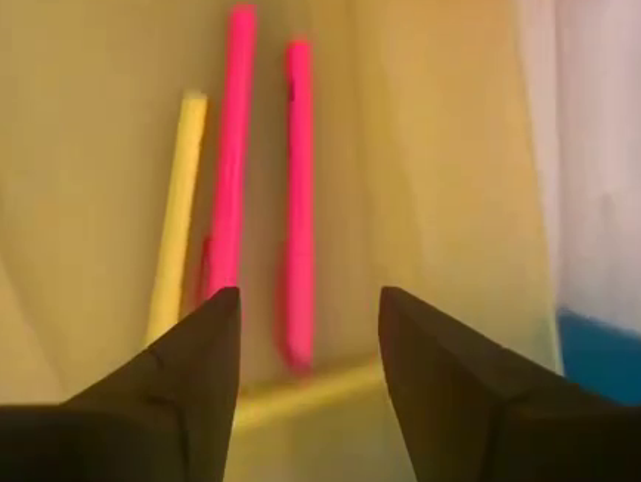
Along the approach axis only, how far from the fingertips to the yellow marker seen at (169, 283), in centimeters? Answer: 7.0 cm.
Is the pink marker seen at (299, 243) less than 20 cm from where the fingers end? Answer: Yes.
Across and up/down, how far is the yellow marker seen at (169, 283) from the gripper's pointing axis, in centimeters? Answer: 4.9 cm to the left, 3.0 cm down.
